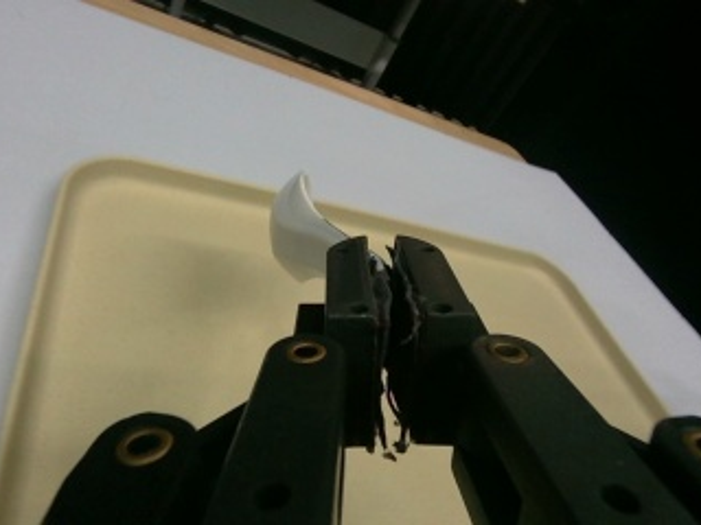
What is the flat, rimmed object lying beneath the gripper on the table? A cream-colored tray
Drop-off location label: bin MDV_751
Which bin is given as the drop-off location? Bin MDV_751
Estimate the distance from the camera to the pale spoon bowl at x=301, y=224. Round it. About 17 cm
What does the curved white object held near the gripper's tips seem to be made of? Smooth plastic or ceramic
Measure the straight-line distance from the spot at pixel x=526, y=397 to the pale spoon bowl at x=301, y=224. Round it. About 11 cm
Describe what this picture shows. A black robotic gripper holds a white, spoon-like object above a cream tray on a white surface, with a dark background behind.
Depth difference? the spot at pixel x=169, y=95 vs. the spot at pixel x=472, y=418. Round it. About 26 cm
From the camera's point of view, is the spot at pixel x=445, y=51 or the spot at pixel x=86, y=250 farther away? The spot at pixel x=445, y=51
